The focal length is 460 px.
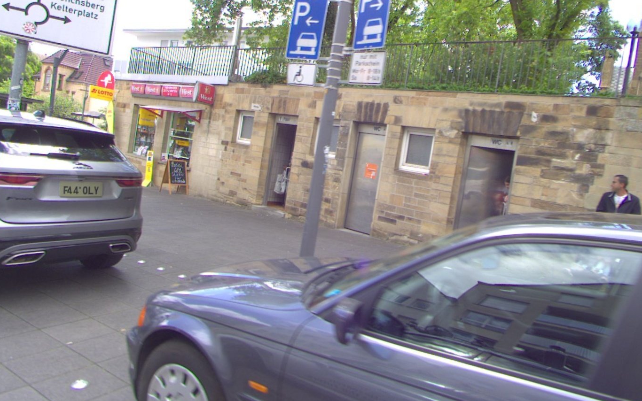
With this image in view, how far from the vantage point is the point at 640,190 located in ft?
21.8

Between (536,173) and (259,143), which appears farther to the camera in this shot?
(259,143)

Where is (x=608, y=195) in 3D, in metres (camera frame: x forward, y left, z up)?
(6.56, -4.21, 0.07)

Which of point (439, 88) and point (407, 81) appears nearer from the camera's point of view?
point (439, 88)

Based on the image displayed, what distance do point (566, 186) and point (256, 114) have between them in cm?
776

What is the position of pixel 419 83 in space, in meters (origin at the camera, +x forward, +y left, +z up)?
(10.01, -2.17, 2.48)

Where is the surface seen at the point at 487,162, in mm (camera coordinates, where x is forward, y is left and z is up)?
(8649, -3167, 696)

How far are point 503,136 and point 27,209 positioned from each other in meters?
7.20

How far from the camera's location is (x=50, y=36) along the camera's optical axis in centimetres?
797

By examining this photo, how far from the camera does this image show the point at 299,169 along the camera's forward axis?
36.7 ft

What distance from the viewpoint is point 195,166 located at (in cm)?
1396

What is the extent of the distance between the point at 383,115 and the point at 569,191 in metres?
3.91

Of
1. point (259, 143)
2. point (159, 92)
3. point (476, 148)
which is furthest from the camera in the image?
point (159, 92)

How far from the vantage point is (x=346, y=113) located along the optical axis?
1029 centimetres

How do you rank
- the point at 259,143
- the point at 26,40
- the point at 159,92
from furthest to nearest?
the point at 159,92
the point at 259,143
the point at 26,40

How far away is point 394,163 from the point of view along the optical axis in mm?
9457

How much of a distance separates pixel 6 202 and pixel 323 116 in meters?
7.56

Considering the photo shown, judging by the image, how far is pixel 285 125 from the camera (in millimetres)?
12689

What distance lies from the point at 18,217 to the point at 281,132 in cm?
901

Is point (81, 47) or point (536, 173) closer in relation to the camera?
point (536, 173)

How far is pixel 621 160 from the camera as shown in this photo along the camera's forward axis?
269 inches

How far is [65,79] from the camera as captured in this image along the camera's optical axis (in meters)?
65.6

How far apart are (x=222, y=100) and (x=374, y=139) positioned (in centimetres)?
529
